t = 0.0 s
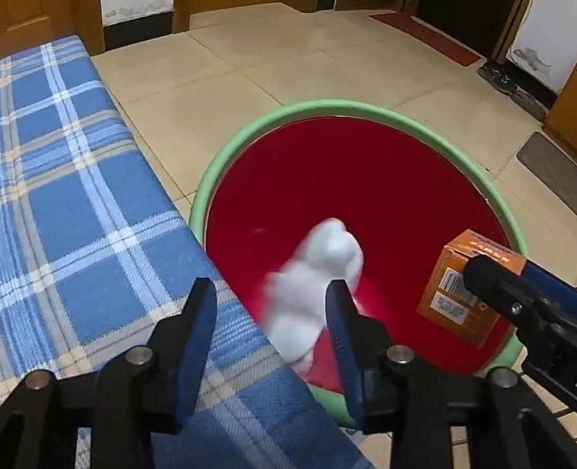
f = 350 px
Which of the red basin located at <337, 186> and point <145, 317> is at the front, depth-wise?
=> Point <145, 317>.
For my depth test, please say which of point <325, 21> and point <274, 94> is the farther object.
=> Point <325, 21>.
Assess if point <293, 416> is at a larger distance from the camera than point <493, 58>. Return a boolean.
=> False
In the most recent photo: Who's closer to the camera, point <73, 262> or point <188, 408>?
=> Point <188, 408>.
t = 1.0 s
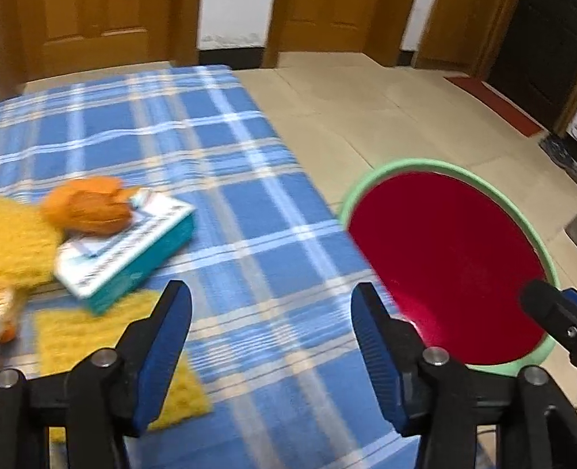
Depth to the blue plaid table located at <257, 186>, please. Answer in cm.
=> 27.1 cm.
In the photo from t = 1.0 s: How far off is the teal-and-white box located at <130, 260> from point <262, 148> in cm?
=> 16.8 cm.
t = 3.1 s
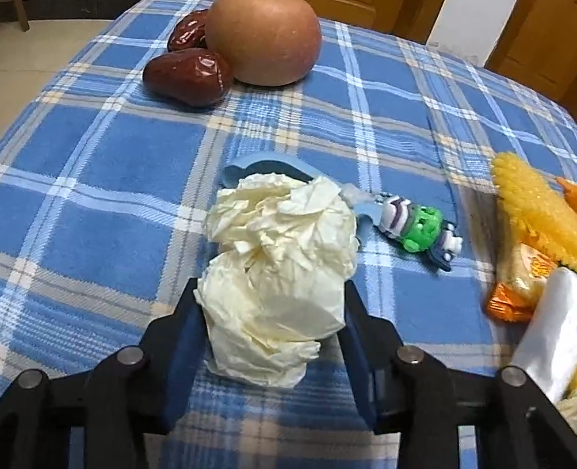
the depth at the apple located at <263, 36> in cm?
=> 17.7 cm.
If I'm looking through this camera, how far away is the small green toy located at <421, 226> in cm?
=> 15.4 cm.
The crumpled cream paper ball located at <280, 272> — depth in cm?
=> 9.7 cm.
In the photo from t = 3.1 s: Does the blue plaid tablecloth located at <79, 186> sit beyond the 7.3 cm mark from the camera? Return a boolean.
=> True
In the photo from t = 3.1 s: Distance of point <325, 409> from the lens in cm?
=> 11.7 cm.
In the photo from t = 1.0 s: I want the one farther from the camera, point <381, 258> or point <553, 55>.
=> Point <553, 55>.
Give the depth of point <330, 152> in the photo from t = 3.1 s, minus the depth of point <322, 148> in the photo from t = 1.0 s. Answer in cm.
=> -111.9 cm.
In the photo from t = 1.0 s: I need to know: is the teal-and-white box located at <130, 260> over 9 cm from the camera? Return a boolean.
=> True
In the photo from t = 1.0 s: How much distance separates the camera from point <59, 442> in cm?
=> 12.8 cm.
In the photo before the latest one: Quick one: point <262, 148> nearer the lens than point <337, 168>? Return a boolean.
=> True
